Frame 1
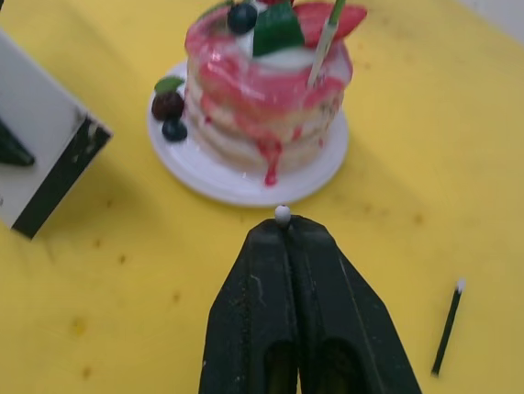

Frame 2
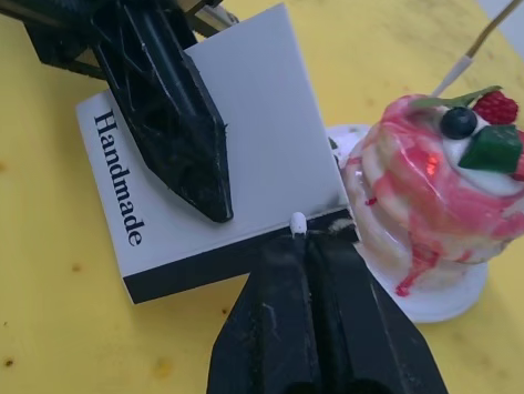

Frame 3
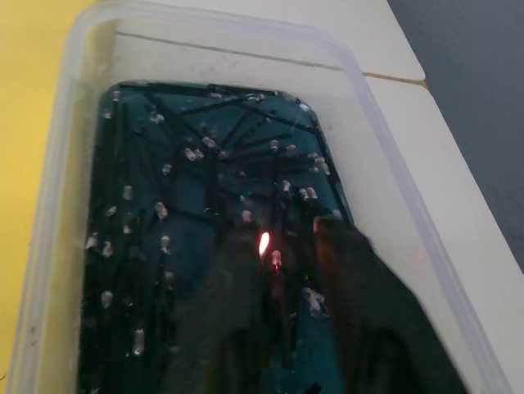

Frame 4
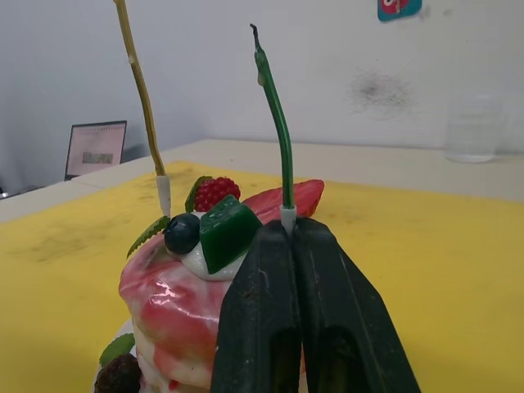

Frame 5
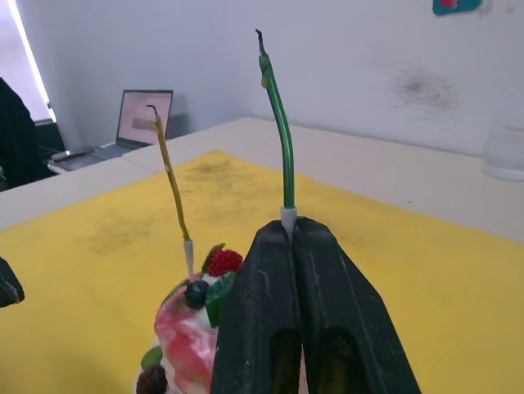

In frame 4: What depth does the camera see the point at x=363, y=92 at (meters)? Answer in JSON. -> {"value_m": 0.641}
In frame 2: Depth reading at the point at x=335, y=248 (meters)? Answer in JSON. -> {"value_m": 0.084}
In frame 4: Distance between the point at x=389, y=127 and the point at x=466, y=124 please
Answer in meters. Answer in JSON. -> {"value_m": 0.148}
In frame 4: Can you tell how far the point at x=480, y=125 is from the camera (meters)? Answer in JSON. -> {"value_m": 0.487}
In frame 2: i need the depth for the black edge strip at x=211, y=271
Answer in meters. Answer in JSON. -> {"value_m": 0.144}
